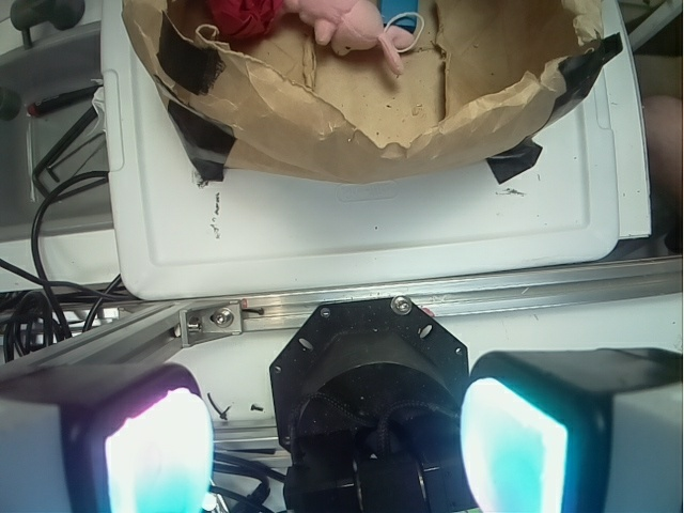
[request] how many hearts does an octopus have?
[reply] An octopus has three hearts.
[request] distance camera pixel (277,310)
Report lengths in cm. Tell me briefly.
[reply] The estimated depth of pixel (277,310) from the camera is 30.0 centimetres.
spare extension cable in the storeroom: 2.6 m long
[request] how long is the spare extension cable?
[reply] 2.6 m
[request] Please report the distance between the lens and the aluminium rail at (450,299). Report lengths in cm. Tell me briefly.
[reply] Looking through the camera, the aluminium rail at (450,299) is about 29.5 centimetres away.
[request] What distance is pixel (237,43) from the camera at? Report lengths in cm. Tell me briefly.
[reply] The distance from the camera to pixel (237,43) is 27.9 centimetres.
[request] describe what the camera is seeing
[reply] A taped brown paper container with a pink soft toy and something red in it sits on a white plastic lid, with a metal rail, black cables and two glowing gripper fingers nearer the camera.
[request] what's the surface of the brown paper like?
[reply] crinkled and creased
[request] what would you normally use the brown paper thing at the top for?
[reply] holding or carrying items
